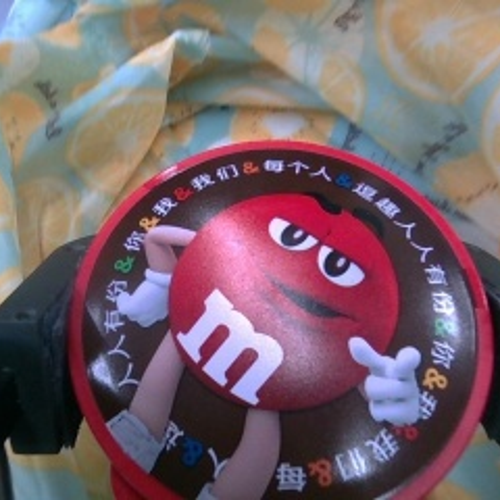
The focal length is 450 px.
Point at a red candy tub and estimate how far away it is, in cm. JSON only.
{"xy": [278, 321], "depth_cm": 7.2}
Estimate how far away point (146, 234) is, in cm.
8.1
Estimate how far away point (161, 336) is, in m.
0.073
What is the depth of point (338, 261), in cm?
7.7
